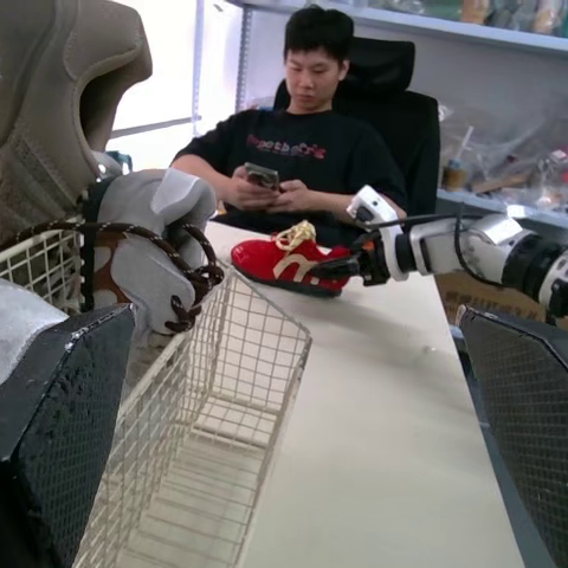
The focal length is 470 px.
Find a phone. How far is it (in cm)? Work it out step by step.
Position in the image: (262, 176)
Edge pixels: (246, 171), (279, 181)
Apparent size = √((279 − 246)² + (181 − 171)²) = 34 px
True size ≈ 7.7 cm
Distance from the camera = focal length × true size / apparent size = 470 × 7.7 / 34 = 106.4 cm
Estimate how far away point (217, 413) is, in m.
0.393
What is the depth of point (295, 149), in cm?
125.7
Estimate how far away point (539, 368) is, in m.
0.075
